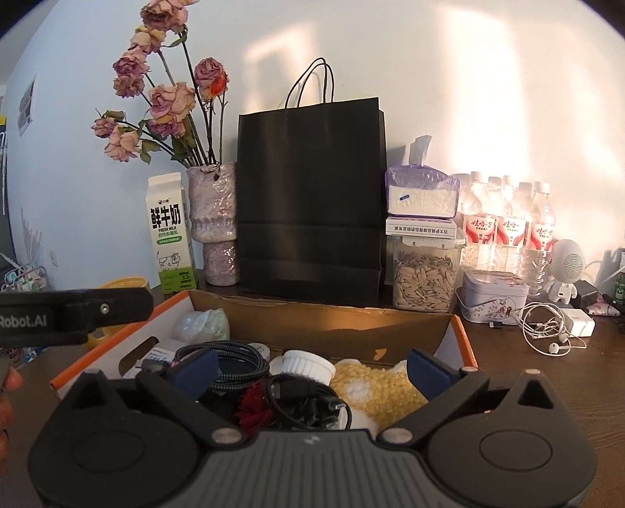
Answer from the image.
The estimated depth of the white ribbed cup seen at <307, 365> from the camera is 19.4 centimetres.
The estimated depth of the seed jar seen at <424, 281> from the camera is 41.4 centimetres.
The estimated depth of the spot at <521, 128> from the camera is 37.1 centimetres.
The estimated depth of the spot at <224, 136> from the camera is 55.3 centimetres.
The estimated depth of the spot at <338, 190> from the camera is 42.3 centimetres.
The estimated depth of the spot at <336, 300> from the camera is 47.7 centimetres.
